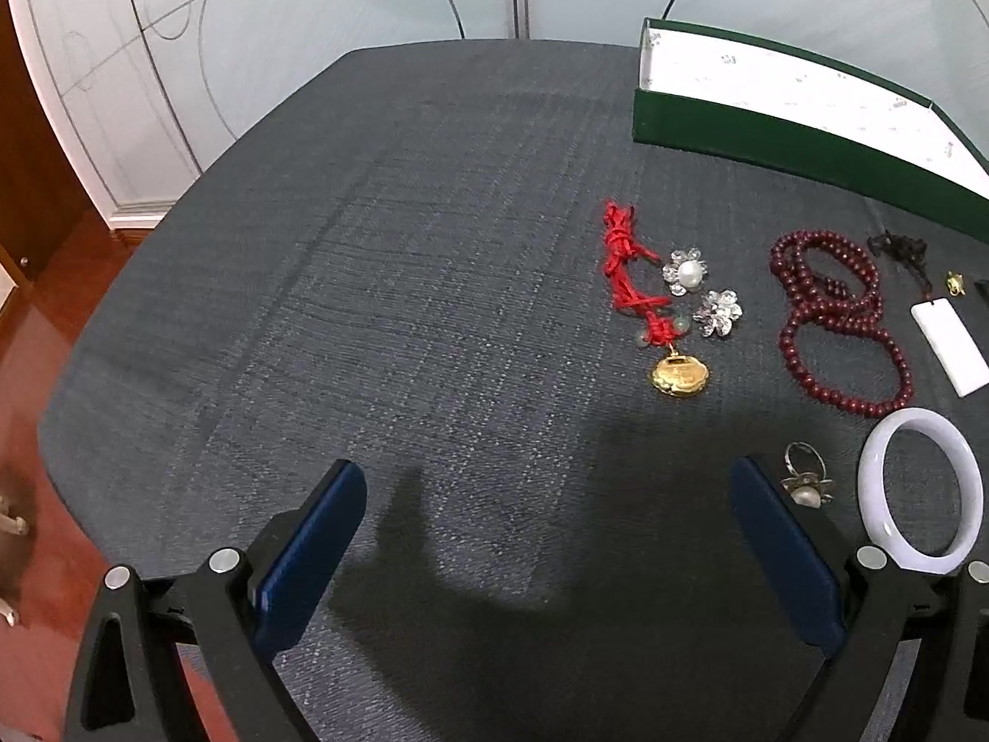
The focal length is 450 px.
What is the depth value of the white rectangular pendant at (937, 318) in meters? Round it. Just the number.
0.17
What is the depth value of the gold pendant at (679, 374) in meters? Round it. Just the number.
0.15
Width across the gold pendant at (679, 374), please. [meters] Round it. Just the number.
0.02
